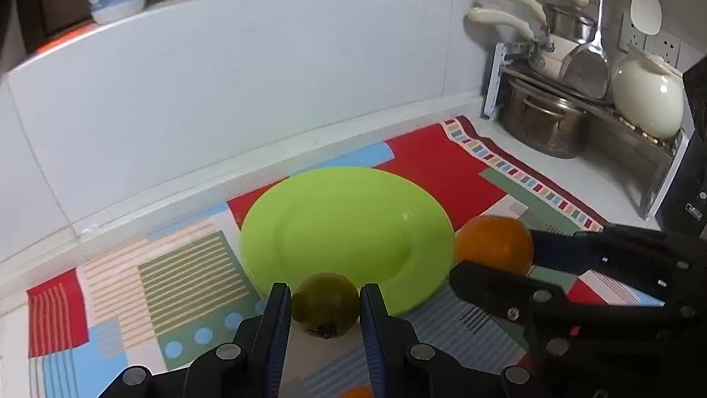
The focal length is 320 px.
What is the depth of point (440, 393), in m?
0.060
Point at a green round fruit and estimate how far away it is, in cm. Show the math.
Position in the image: (325, 305)
Edge pixels: (325, 272), (325, 338)
Size in the image = 338 - 272 = 66 px
Physical size ≈ 2.5 cm
Distance = focal length · physical size / size in the image = 320 · 2.5 / 66 = 12.1 cm
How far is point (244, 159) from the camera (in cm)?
36.1
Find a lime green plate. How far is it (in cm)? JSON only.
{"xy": [344, 233], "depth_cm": 33.0}
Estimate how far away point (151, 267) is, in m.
0.299
